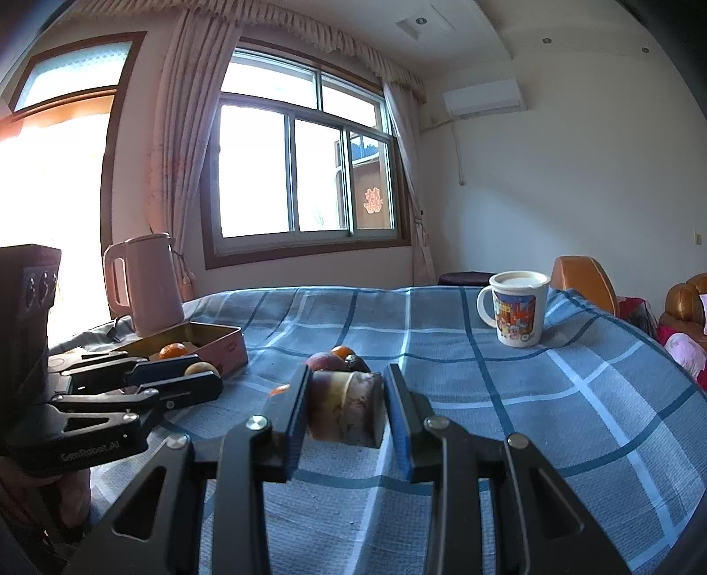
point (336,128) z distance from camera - 1.85 m.
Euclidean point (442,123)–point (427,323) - 2.71 m.
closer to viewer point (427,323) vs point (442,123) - Point (427,323).
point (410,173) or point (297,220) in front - Point (297,220).
